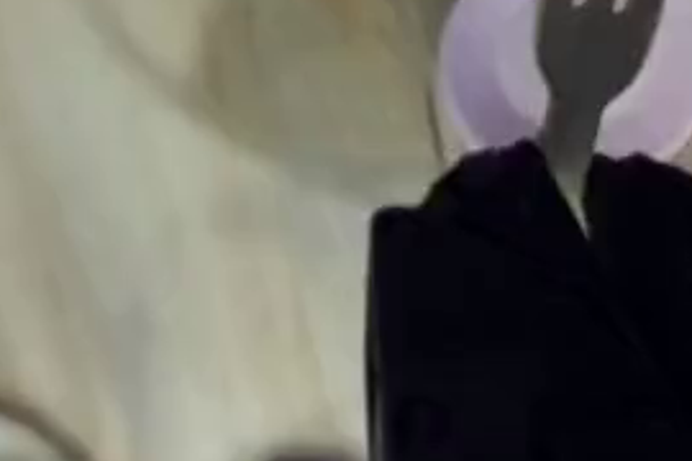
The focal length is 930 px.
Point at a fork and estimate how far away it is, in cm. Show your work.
Location: (593, 19)
Edge pixels: (537, 52), (634, 77)
Size in the image = √((634 - 537)² + (77 - 52)²) = 100 px
Physical size ≈ 2.1 cm
Distance = focal length × physical size / size in the image = 930 × 2.1 / 100 = 19.5 cm
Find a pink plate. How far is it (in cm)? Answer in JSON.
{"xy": [665, 75], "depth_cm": 27.3}
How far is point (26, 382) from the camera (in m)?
0.348
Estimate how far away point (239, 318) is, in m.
0.327
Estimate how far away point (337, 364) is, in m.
0.328
